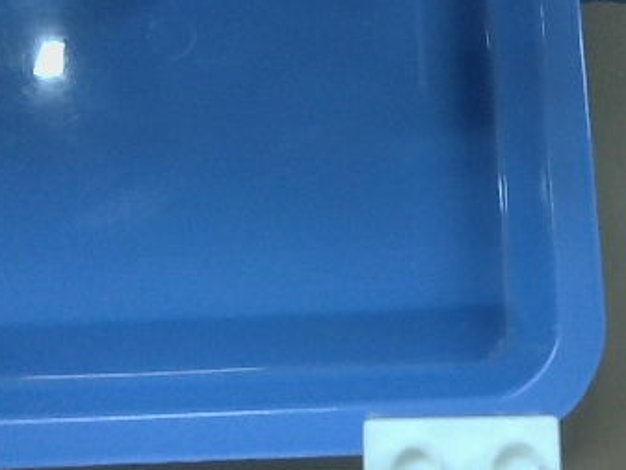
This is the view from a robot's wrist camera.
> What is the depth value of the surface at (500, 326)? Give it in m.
0.275 meters.
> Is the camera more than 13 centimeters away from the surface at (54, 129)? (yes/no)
Yes.
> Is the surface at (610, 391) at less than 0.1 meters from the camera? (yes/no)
No.
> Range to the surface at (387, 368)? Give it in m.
0.274 meters.
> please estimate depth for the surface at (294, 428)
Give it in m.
0.248 meters.
